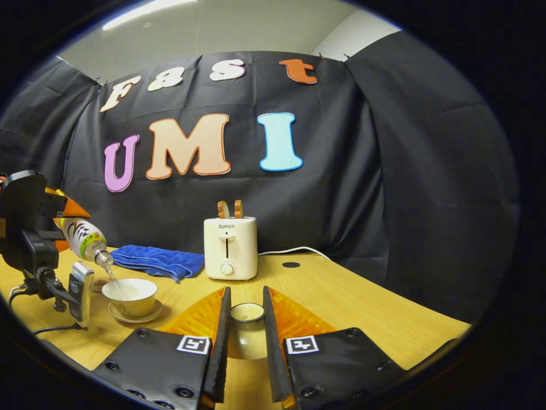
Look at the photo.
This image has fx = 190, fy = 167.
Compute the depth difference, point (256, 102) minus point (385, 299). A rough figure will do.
50 centimetres.

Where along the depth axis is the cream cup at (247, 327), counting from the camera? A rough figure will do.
10 centimetres.

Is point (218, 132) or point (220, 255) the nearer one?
Point (220, 255).

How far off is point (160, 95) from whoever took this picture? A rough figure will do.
67 centimetres.

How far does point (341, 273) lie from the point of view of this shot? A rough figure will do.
44 centimetres.

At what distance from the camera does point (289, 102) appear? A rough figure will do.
76 centimetres.

